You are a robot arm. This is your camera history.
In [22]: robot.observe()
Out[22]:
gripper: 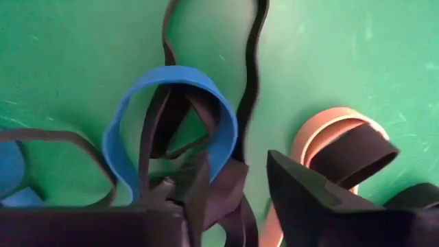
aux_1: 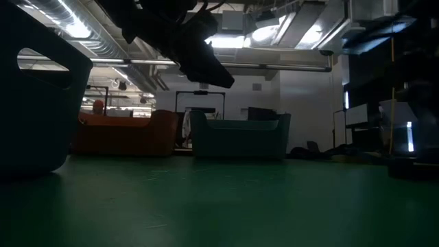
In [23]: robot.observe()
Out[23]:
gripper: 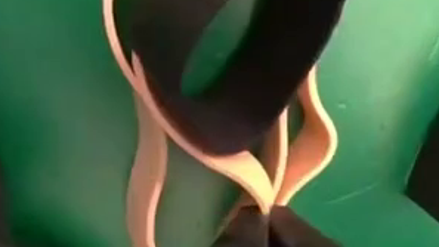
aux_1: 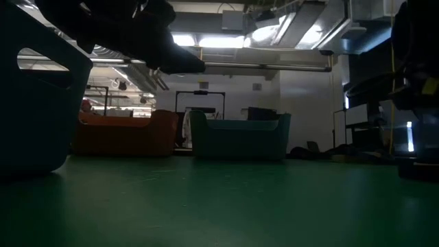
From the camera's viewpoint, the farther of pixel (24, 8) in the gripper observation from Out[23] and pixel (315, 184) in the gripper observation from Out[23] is pixel (315, 184) in the gripper observation from Out[23].
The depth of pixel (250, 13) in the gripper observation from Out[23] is 4 inches.
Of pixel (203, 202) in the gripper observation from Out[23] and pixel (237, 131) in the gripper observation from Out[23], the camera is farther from pixel (203, 202) in the gripper observation from Out[23].
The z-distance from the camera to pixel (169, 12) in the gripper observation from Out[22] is 5 inches.
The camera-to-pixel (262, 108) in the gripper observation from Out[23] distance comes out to 4 inches.
